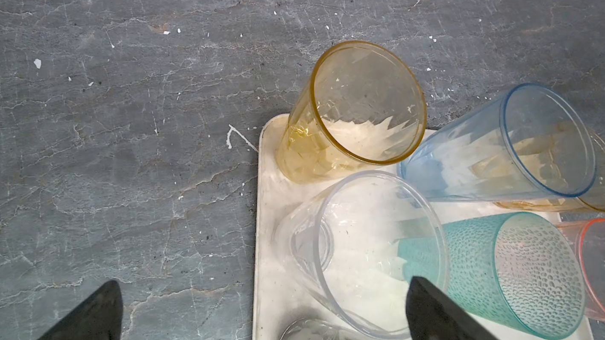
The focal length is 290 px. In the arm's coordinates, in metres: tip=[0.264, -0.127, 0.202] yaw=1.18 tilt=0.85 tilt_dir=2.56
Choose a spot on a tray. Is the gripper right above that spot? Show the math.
Tray: at (284, 302)
Spot straight below the gripper: (218, 271)
Error right in the picture: about 0.063 m
Error up in the picture: about -0.026 m
Picture right, in the arm's axes = (cos(yaw), sin(yaw)) = (cos(1.18), sin(1.18)) = (0.381, 0.925)
Picture up, in the arm's axes = (-sin(yaw), cos(yaw)) = (-0.925, 0.381)
Move = error right * picture right + error up * picture up = 0.063 * (0.381, 0.925) + (-0.026) * (-0.925, 0.381) = (0.048, 0.048) m
New position = tip + move = (0.264, -0.127) + (0.048, 0.048) = (0.312, -0.079) m
Distance to move = sqrt(0.048^2 + 0.048^2) = 0.068 m
Lined up (within 0.02 m)? 0.068 >= 0.02, so no
